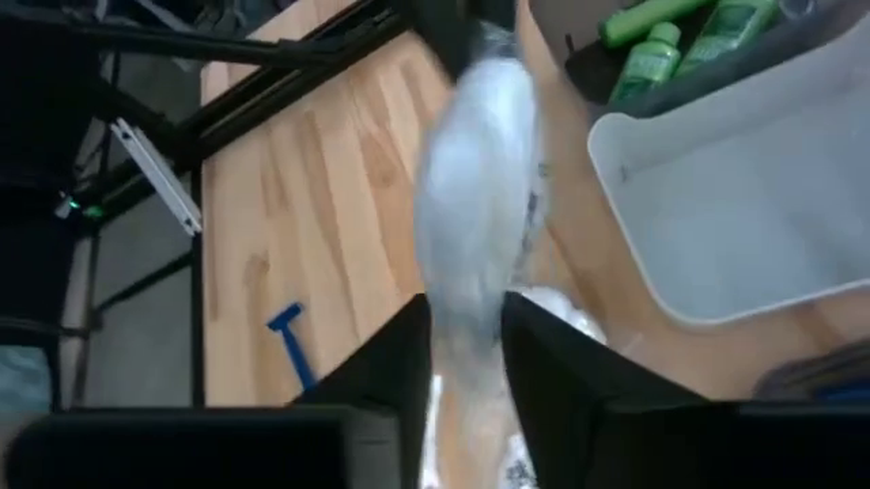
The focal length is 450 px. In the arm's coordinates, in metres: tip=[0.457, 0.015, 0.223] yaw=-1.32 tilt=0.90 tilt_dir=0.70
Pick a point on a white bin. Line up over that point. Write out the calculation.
White bin: at (736, 175)
Spot straight below the gripper: (476, 317)
Offset right in the image ≈ 0.102 m
Offset up in the image ≈ 0.141 m
Image right, in the arm's axes = (cos(yaw), sin(yaw)) = (cos(-1.32), sin(-1.32)) = (0.248, -0.969)
Image up, in the arm's axes = (-sin(yaw), cos(yaw)) = (0.969, 0.248)
Move = offset right × image right + offset up × image up = 0.102 × (0.248, -0.969) + 0.141 × (0.969, 0.248) = (0.162, -0.064) m
New position = tip + move = (0.457, 0.015) + (0.162, -0.064) = (0.619, -0.049) m
Distance to move = √(0.162² + (-0.064)²) = 0.174 m
Already lined up (within 0.02 m)? 0.174 ≥ 0.02, so no
